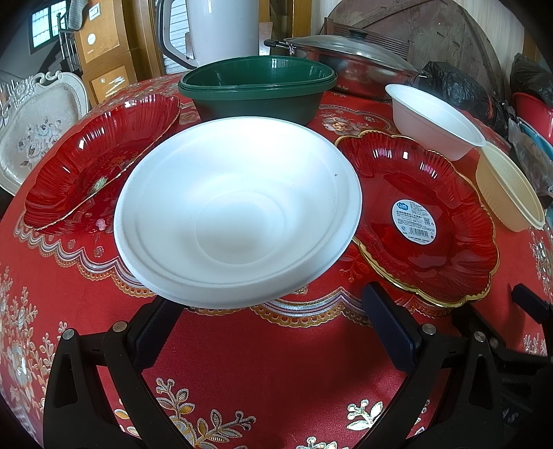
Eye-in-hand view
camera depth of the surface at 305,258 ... 3.0 in
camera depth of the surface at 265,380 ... 3.4 in
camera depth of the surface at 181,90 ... 6.1 in
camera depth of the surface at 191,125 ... 8.9 in
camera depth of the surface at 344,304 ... 4.3 in
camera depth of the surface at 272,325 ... 4.1 in
